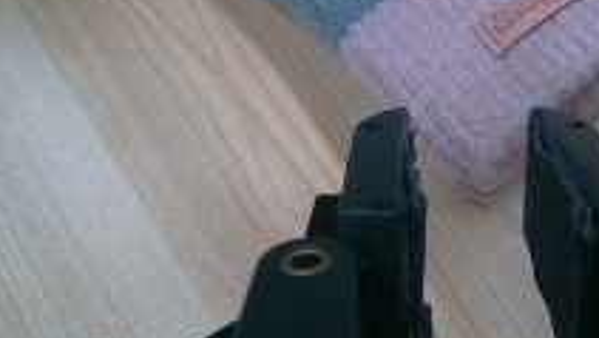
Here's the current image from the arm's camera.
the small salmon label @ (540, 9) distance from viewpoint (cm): 13.1
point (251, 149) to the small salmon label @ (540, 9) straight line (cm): 8.7
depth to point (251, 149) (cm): 17.7
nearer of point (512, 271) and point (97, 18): point (512, 271)
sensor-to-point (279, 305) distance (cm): 6.6
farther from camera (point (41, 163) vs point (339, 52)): point (41, 163)
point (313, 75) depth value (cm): 18.0
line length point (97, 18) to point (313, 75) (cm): 6.9
